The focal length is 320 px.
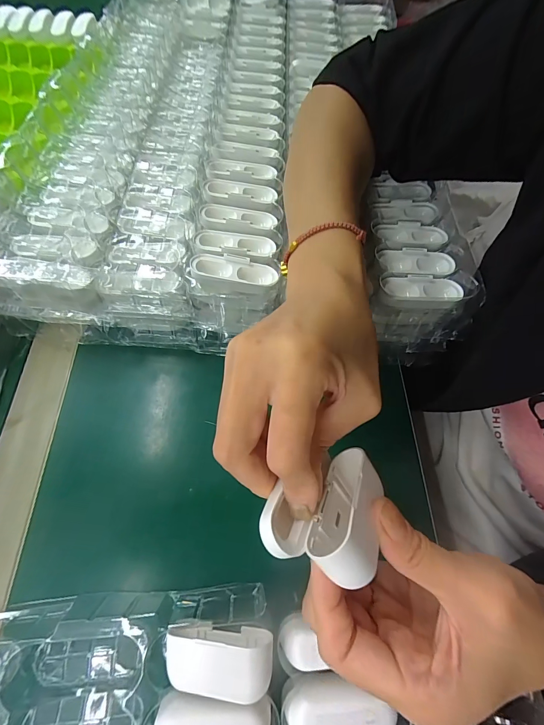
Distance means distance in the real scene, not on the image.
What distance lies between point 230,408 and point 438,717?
0.145 meters

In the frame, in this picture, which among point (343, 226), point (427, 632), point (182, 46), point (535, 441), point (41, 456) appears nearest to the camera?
point (427, 632)

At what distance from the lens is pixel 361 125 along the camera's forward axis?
0.236 m

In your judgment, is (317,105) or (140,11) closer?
(317,105)

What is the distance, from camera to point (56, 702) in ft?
0.614

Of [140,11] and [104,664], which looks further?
[140,11]

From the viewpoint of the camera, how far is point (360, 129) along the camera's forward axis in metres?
0.236

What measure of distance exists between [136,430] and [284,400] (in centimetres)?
57.1

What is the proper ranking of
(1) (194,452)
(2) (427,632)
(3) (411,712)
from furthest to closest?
(1) (194,452), (2) (427,632), (3) (411,712)

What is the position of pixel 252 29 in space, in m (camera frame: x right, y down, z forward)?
(-0.027, -0.464, 0.441)

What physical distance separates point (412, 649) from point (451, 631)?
0.062 feet

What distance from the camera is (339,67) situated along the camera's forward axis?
9.65 inches

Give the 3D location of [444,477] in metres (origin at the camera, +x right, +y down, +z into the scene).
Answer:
(0.174, 0.116, 0.319)

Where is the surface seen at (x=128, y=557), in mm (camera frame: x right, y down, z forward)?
(-238, 324, 526)

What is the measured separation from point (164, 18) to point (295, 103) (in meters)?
0.253

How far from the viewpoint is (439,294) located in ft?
0.853

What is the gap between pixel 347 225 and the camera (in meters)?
0.194

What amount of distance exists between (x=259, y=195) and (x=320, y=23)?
1.283 ft

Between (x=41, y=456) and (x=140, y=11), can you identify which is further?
(x=140, y=11)

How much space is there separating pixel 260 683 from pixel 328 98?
0.383 metres

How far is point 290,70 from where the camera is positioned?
39.7 cm

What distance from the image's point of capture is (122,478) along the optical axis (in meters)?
0.582

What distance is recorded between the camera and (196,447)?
0.647 m
